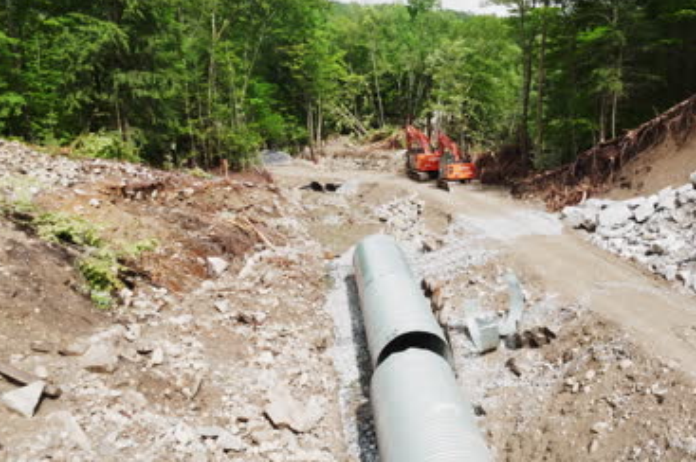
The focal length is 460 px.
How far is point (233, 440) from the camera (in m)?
5.93
